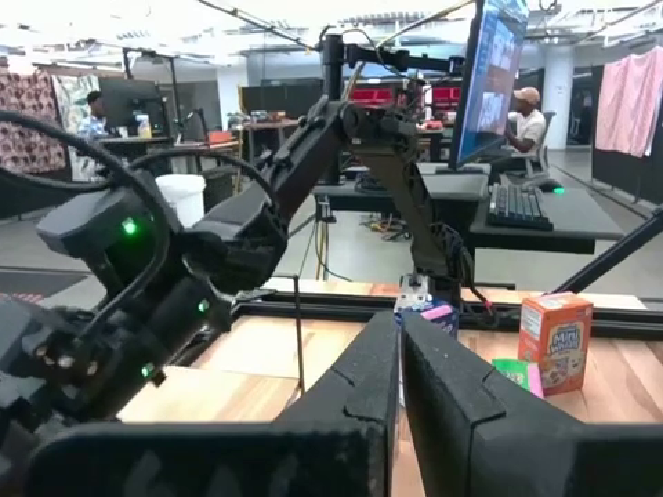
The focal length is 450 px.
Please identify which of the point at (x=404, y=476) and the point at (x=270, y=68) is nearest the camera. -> point at (x=404, y=476)
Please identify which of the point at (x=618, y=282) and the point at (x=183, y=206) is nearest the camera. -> point at (x=618, y=282)
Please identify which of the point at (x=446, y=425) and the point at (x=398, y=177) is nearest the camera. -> point at (x=446, y=425)
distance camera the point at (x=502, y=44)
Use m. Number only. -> 1.104
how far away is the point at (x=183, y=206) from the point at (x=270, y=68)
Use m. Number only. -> 2.125
